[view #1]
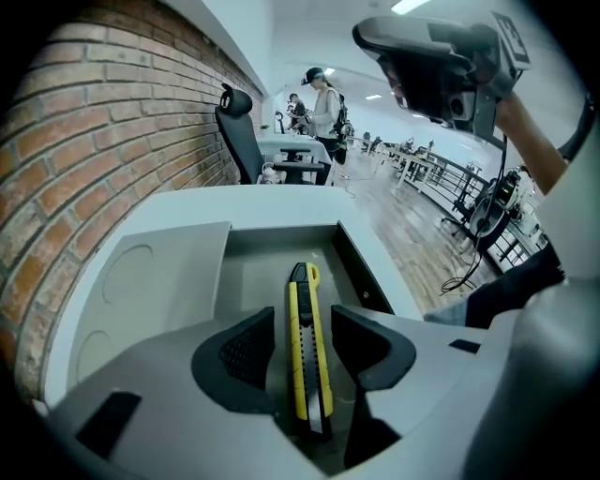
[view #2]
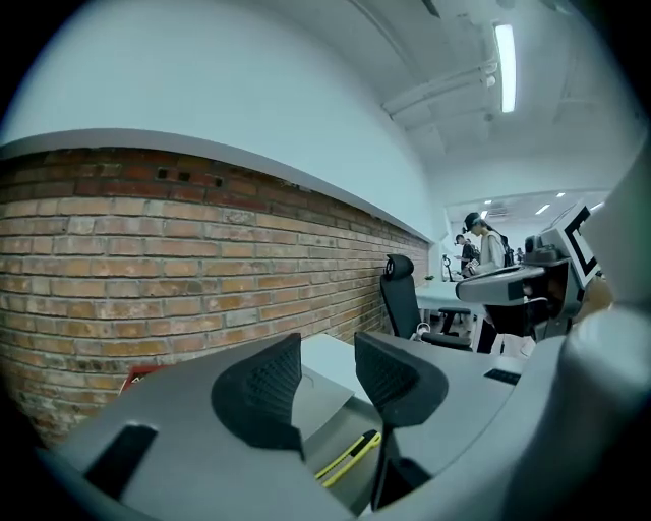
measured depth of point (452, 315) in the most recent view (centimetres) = 91.4
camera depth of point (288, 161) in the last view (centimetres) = 44.9
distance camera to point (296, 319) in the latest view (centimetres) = 60.4
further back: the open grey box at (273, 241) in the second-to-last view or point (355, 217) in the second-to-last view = point (355, 217) in the second-to-last view
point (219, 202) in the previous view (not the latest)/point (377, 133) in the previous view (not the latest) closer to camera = point (219, 202) in the previous view (not the latest)
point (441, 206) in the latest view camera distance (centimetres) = 225.4
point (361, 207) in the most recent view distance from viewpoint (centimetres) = 84.9
